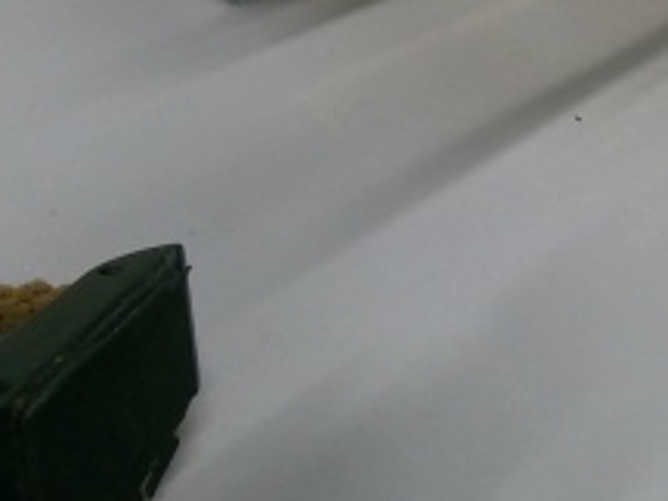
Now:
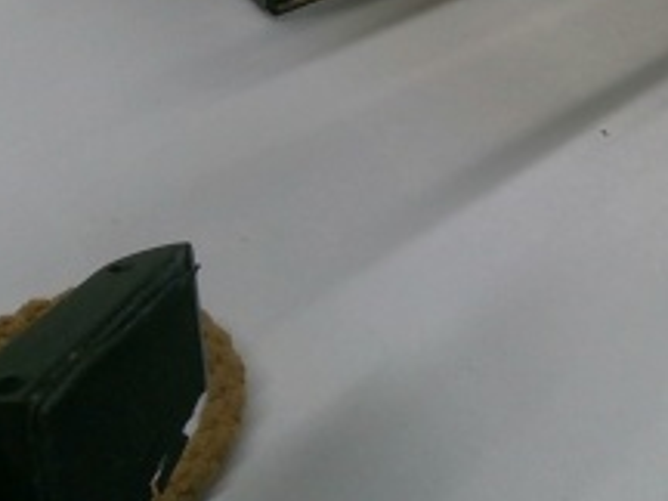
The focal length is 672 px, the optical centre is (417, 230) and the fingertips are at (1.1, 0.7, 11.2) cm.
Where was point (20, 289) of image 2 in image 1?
out of view
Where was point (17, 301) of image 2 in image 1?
out of view
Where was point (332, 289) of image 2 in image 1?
[288, 283]
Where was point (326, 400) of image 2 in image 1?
[281, 401]
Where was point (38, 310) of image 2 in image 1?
out of view
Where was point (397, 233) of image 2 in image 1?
[358, 224]
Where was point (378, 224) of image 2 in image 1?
[338, 214]
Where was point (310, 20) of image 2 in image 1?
[270, 4]
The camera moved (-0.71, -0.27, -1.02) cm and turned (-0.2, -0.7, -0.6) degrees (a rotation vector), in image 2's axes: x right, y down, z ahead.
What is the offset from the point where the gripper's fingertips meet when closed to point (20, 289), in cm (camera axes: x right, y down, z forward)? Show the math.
Same point in image 1: out of view, so can't triangulate
Estimated depth ≈ 14.7 cm
Right of the camera = (x - centre x) · depth / focal length = (20 - 417) · 14.7 / 672 = -8.7 cm
Down from the camera = (y - centre y) · depth / focal length = (289 - 230) · 14.7 / 672 = 1.3 cm
Offset = (right, down, depth) - fingertips = (-8.7, 1.3, 14.7) - (1.1, 0.7, 11.2) = (-9.8, 0.6, 3.5) cm
Would the fingertips close on that exact spot? no
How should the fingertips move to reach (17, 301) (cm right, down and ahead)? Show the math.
Same point in image 1: out of view, so can't triangulate
Estimated depth ≈ 14.5 cm
Right of the camera = (x - centre x) · depth / focal length = (17 - 417) · 14.5 / 672 = -8.6 cm
Down from the camera = (y - centre y) · depth / focal length = (301 - 230) · 14.5 / 672 = 1.5 cm
Offset = (right, down, depth) - fingertips = (-8.6, 1.5, 14.5) - (1.1, 0.7, 11.2) = (-9.7, 0.8, 3.3) cm
Would the fingertips close on that exact spot? no
